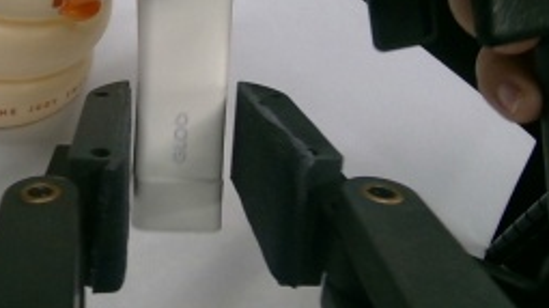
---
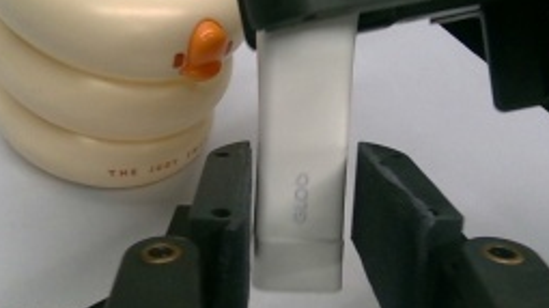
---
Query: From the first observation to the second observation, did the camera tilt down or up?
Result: up
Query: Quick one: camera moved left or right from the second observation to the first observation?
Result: right
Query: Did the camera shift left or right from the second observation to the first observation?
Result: right
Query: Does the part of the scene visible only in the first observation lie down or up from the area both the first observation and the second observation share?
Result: down
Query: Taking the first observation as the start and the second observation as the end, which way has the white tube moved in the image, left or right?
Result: right
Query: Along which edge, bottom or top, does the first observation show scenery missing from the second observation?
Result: bottom
